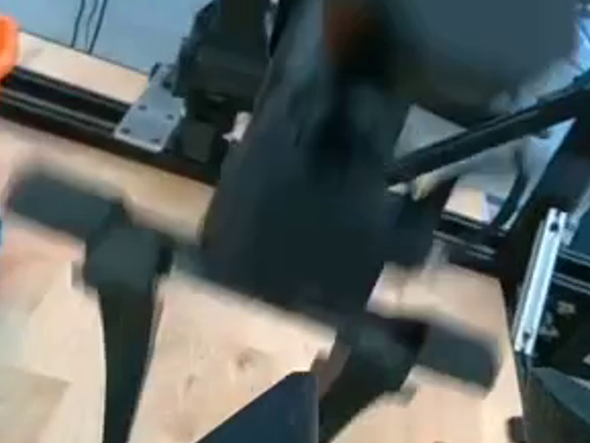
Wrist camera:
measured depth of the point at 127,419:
24.1 centimetres
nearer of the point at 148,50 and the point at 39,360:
the point at 39,360
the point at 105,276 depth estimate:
22.2 centimetres
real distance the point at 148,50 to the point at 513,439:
236.1 centimetres
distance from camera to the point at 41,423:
44.2 centimetres
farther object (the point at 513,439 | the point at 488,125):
the point at 488,125
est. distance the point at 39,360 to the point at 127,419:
27.0 centimetres
